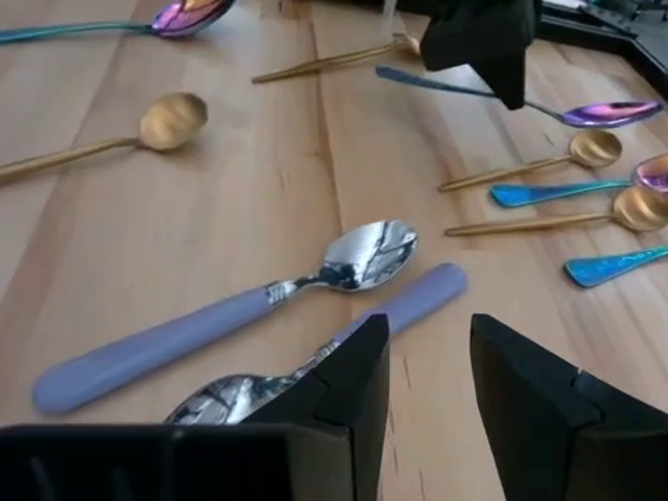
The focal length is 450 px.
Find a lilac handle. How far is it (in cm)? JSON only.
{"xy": [80, 380], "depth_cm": 15.8}
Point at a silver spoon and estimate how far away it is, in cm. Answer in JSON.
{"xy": [370, 252], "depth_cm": 21.8}
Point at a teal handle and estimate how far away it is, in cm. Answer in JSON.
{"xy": [589, 270], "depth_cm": 27.2}
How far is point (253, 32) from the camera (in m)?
0.368
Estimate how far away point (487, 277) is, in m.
0.251
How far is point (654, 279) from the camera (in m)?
0.288
